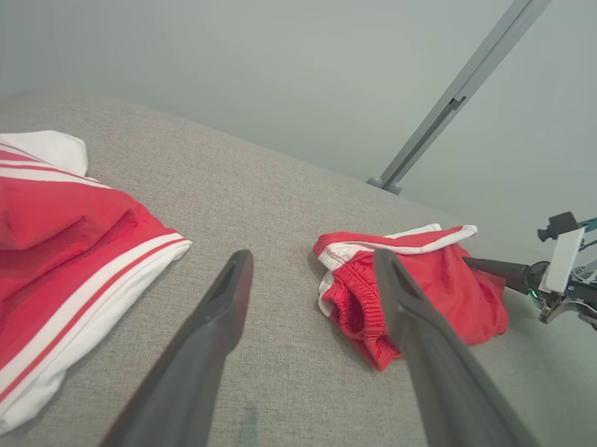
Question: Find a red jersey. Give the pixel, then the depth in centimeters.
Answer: (15, 248), 14.8 centimeters

